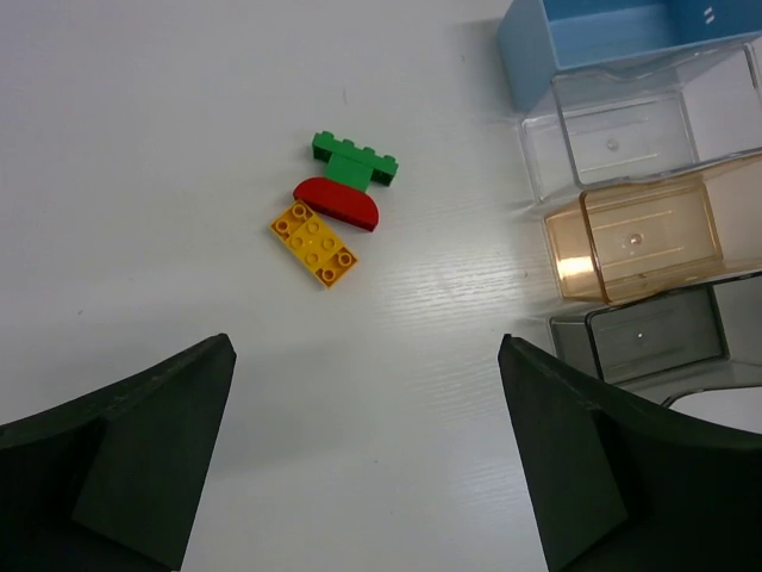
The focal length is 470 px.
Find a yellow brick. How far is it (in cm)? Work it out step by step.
Pixel: (300, 229)
Edge pixels: (285, 212), (342, 274)
Size in pixels = sqrt((342 - 285)^2 + (274 - 212)^2) = 84 px
Real size: about 6.1 cm
Distance = focal length * real size / size in pixels = 470 * 6.1 / 84 = 34.1 cm
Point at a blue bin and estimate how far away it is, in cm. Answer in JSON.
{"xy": [549, 36], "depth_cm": 31.0}
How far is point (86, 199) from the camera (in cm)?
34.0
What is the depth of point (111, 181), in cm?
34.3
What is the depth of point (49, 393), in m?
0.330
